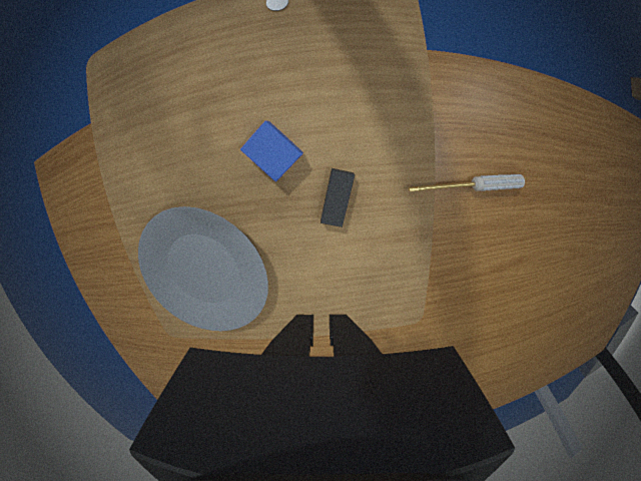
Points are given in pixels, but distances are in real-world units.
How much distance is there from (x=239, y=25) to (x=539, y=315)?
2.084 feet

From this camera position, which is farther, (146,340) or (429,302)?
(146,340)

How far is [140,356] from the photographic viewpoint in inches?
15.26

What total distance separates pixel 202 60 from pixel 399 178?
0.784 feet

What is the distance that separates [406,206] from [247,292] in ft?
0.684

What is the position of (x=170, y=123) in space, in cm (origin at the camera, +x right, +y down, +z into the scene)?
(-16.0, -12.4, 22.2)

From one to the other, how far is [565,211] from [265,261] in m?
0.443

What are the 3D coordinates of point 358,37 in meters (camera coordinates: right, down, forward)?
(0.036, -0.194, 0.190)

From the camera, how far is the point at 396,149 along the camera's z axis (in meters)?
0.239

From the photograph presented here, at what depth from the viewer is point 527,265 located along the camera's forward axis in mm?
301

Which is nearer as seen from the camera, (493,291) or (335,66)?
(335,66)

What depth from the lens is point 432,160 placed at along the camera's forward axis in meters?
0.243

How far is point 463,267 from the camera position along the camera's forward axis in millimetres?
299

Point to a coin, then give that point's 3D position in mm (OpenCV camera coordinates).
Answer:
[276, 4], at (-42, -228, 172)

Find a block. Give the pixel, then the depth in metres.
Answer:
(337, 197), 0.246 metres

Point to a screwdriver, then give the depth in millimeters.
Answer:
[482, 183], 236 millimeters

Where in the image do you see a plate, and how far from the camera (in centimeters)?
[202, 269], 29.2 centimeters

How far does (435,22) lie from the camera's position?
74.7cm

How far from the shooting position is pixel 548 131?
0.713 ft

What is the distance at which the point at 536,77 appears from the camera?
18.9cm

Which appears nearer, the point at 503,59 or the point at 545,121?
the point at 545,121
